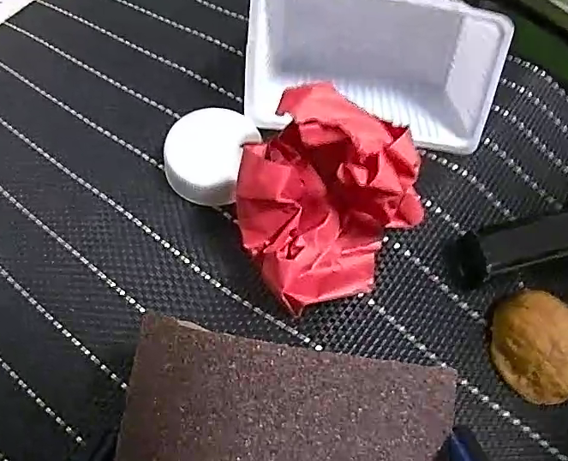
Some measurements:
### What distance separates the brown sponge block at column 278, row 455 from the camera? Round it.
Approximately 10 cm.

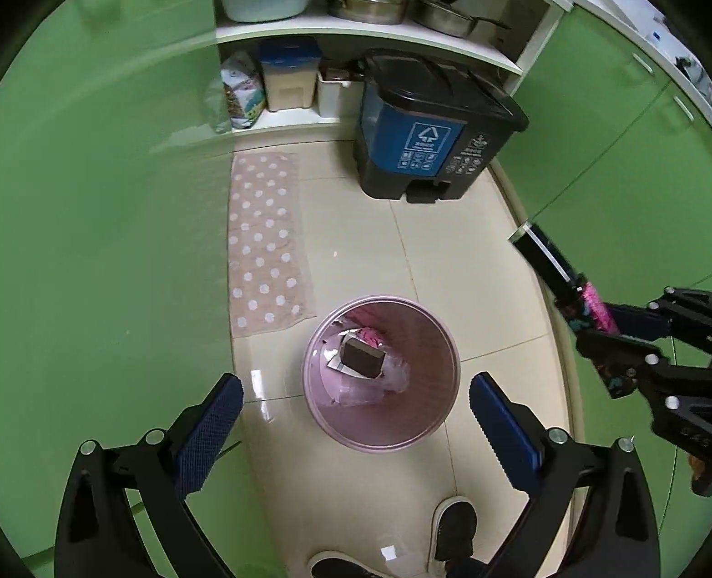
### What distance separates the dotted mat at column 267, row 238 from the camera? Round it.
Approximately 71 cm.

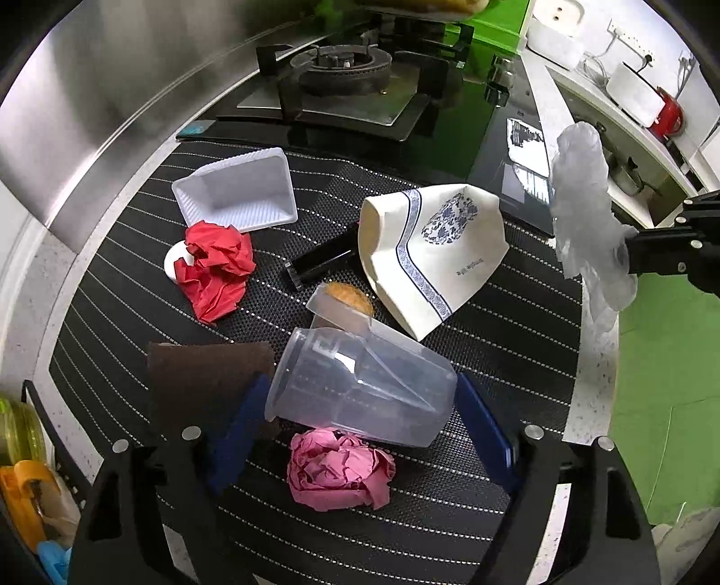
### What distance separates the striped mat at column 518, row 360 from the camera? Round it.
Approximately 16 cm.

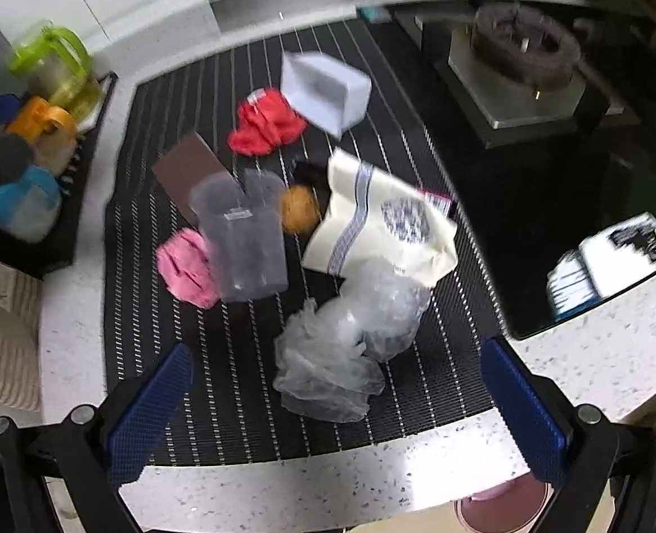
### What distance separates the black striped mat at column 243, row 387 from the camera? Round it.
Approximately 22 cm.

